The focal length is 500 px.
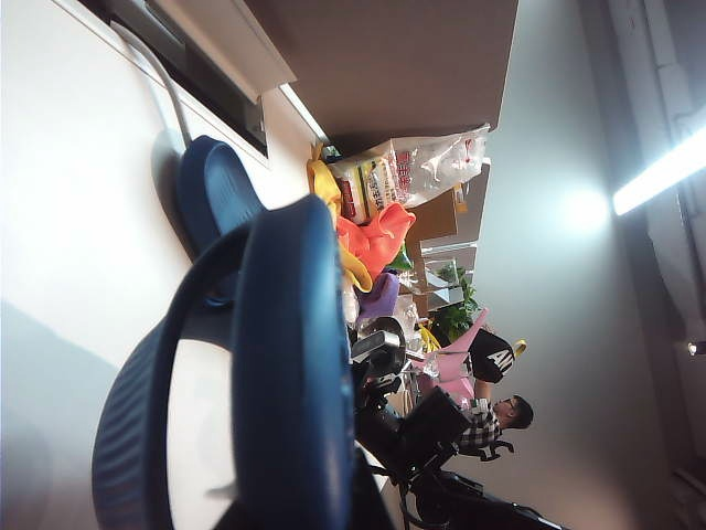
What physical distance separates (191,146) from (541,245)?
4.114 metres

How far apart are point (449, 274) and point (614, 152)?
133.03 inches

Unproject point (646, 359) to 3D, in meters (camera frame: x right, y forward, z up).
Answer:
(2.325, 4.115, -0.760)

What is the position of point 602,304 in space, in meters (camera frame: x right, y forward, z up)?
(1.981, 4.145, -0.311)

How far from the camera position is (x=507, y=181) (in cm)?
422.1

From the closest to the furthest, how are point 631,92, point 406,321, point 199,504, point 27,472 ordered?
1. point 27,472
2. point 199,504
3. point 406,321
4. point 631,92

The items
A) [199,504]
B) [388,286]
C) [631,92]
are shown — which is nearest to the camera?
[199,504]

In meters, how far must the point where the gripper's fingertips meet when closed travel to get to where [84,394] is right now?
0.248

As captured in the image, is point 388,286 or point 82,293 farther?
point 388,286

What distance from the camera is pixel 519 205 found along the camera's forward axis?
4.209 meters

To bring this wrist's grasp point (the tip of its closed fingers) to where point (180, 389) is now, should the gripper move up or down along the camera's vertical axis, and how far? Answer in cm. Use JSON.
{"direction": "down", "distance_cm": 5.7}

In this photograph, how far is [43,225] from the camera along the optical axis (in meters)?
0.278

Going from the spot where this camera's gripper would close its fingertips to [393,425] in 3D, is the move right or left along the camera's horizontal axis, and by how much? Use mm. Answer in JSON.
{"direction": "right", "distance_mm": 45}

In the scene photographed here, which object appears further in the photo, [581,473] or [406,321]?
[581,473]

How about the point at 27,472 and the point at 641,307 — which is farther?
the point at 641,307

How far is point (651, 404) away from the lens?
13.536ft

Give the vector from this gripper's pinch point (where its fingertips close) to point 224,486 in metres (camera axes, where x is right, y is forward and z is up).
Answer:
(-0.108, 0.334, -0.150)

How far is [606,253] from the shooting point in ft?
13.558

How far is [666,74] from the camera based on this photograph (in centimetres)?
346.1

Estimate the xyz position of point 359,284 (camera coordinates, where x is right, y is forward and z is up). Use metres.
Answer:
(-0.006, 0.879, -0.031)

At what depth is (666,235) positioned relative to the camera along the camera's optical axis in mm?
3735

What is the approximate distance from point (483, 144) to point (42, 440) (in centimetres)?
91.4

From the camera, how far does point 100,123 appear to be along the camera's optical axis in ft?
1.122

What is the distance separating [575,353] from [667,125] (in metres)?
1.875

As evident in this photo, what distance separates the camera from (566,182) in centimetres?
417.4

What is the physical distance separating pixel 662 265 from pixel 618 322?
0.573m

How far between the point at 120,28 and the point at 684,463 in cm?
500.6
